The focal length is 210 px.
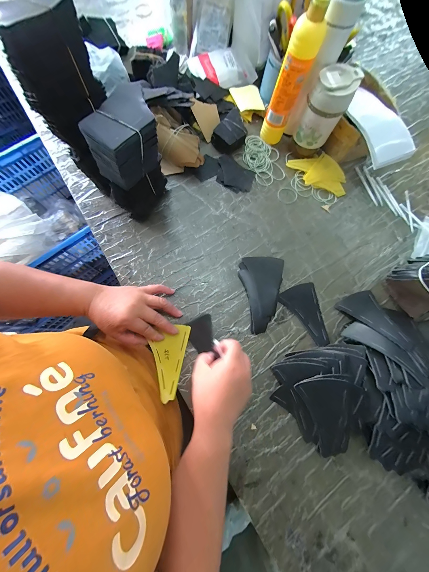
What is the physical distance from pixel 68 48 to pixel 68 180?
230 mm

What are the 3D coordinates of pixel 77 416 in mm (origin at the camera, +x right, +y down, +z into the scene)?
(-130, 122, 205)

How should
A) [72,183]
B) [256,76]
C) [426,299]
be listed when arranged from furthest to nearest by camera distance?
[256,76] → [72,183] → [426,299]

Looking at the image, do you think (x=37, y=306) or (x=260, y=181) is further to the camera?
(x=260, y=181)

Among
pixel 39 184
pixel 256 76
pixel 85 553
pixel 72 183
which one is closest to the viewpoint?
pixel 85 553

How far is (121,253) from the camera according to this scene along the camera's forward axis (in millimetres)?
415

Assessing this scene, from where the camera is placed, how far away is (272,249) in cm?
44.7

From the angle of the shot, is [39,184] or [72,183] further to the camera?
[39,184]

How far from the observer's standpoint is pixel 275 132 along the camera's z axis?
1.561 feet

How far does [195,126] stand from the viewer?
0.505 m

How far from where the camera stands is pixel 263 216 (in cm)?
46.8

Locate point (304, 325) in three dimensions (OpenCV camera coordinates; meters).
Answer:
(0.175, 0.073, 0.415)

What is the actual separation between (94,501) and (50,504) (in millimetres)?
33

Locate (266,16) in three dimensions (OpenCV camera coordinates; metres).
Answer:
(0.109, -0.564, 0.401)

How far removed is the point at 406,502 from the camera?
1.167 feet

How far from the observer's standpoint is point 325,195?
0.483 meters

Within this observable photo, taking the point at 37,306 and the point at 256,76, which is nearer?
the point at 37,306

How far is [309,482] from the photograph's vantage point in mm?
353

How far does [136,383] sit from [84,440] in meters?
0.150

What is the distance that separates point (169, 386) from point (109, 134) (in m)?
0.387

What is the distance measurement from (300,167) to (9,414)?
2.058ft

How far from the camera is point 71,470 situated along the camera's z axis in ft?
0.584

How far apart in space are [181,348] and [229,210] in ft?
1.011
